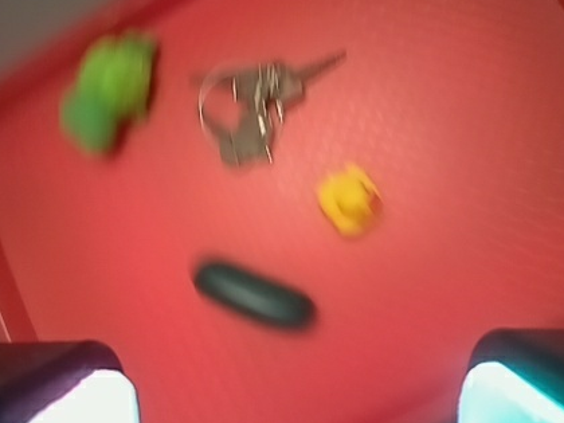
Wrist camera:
Q: What depth would a depth sensor at the camera report for the spot at (207, 90) (mm)? Answer in JSON.
A: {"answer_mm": 265}
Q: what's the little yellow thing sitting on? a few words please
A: on the red surface
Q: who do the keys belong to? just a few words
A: can't tell from the photo
Q: Guess how far the spot at (109, 91) is from the lens. (in mm) Answer in JSON.
A: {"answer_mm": 261}
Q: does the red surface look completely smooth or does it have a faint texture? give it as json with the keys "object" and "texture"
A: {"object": "red surface", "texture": "faint, fine texture"}
